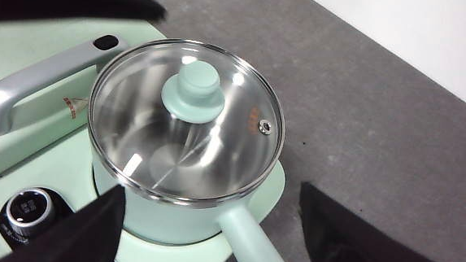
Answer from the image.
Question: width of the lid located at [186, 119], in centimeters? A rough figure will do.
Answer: 15

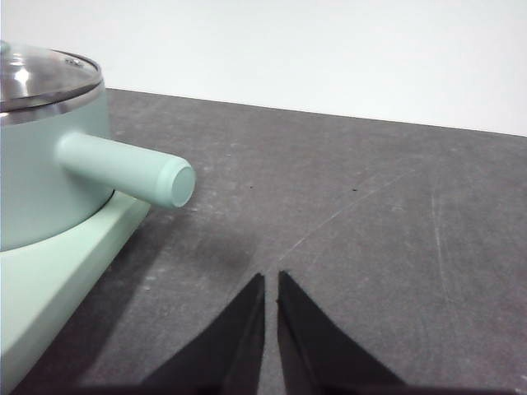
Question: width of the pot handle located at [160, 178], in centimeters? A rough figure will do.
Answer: 3

